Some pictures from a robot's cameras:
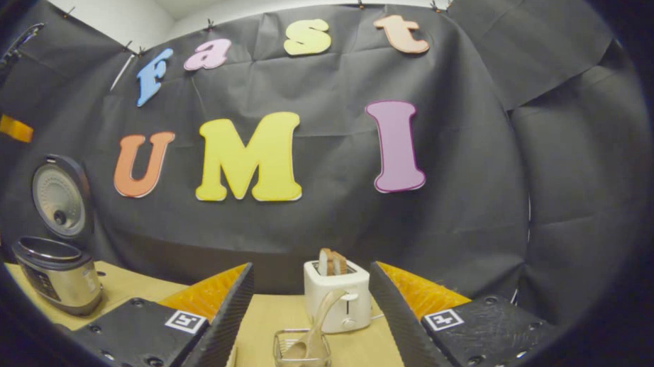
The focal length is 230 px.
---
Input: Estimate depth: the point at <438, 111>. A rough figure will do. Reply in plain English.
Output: The z-distance from the camera to the point at <438, 111> is 65 centimetres.
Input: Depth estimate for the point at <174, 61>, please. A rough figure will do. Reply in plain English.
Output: The z-distance from the camera to the point at <174, 61> is 85 centimetres.
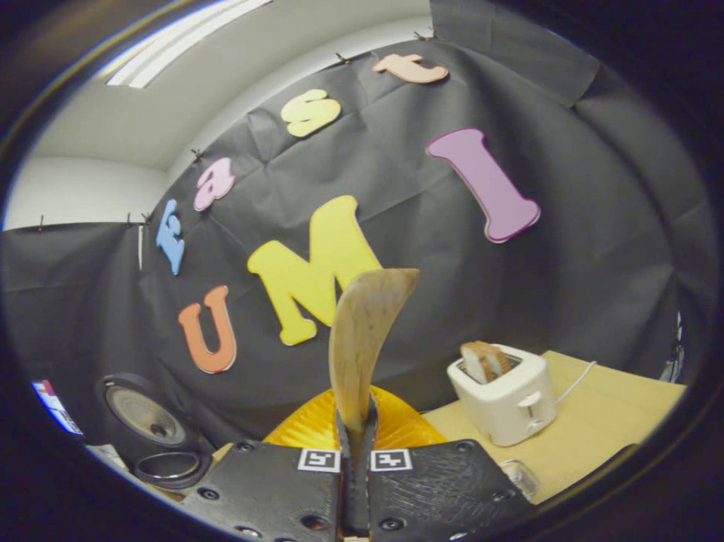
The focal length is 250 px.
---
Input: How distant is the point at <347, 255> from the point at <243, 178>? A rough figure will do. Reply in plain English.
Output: Measured in 3D, the distance from the point at <243, 178> to the point at <347, 255> is 53 centimetres.
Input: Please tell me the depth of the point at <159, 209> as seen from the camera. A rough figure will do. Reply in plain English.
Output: The z-distance from the camera to the point at <159, 209> is 95 centimetres.
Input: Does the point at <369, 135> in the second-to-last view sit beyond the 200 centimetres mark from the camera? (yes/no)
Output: no
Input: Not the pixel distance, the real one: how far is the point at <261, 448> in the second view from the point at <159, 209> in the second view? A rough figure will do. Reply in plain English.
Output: In the real scene, the point at <261, 448> in the second view and the point at <159, 209> in the second view are separated by 143 centimetres, point to point.
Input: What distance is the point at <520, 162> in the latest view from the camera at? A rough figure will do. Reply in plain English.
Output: The range from the camera to the point at <520, 162> in the latest view is 44 centimetres.
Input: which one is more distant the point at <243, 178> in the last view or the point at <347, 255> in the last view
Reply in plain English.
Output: Of the two, the point at <243, 178> in the last view and the point at <347, 255> in the last view, the farther is the point at <243, 178> in the last view.
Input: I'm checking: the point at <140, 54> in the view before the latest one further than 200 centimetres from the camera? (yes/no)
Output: no
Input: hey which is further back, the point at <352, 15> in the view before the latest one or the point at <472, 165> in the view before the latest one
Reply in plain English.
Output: Measured from the camera, the farther of the point at <352, 15> in the view before the latest one and the point at <472, 165> in the view before the latest one is the point at <352, 15> in the view before the latest one.
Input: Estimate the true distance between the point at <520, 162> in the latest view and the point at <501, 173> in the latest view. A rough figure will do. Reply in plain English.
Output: The real-world distance between the point at <520, 162> in the latest view and the point at <501, 173> in the latest view is approximately 7 centimetres.
